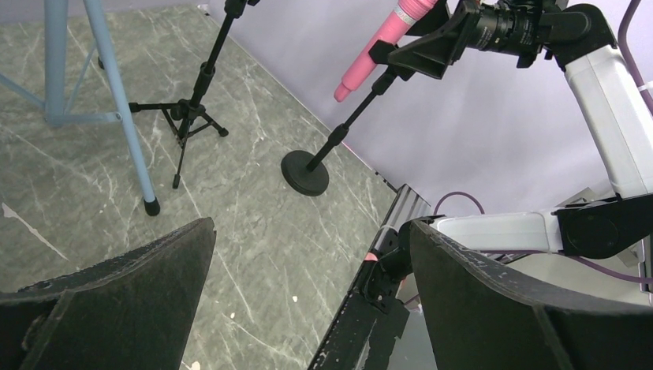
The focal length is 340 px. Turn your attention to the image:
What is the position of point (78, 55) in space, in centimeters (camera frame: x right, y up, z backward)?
(-42.4, 22.1, -57.3)

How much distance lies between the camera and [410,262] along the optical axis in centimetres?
62.7

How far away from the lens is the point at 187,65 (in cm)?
71.0

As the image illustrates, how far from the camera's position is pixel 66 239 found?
41.3 centimetres

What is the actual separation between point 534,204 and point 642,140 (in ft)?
1.492

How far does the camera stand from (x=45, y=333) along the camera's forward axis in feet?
0.195

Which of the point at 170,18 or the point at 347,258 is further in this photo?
the point at 170,18

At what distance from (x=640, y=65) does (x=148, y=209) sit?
34.15 inches

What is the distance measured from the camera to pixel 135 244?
454mm

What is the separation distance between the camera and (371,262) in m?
0.675

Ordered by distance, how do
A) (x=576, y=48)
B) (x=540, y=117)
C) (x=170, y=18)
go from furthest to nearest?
(x=170, y=18) > (x=540, y=117) > (x=576, y=48)

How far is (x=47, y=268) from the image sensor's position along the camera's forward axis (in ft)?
1.268

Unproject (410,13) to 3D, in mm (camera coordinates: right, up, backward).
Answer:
(113, 231, -458)

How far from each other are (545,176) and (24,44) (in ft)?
3.341

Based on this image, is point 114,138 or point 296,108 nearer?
point 114,138

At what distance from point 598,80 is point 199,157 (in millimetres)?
584

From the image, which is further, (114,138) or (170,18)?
(170,18)

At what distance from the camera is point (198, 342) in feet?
1.412

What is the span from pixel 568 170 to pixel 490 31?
471 millimetres

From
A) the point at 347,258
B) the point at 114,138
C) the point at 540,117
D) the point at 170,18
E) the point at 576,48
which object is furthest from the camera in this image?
the point at 170,18

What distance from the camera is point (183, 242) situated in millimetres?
118

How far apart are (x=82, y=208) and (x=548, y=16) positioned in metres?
0.642

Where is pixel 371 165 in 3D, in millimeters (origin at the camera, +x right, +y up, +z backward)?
(122, 54, -938)
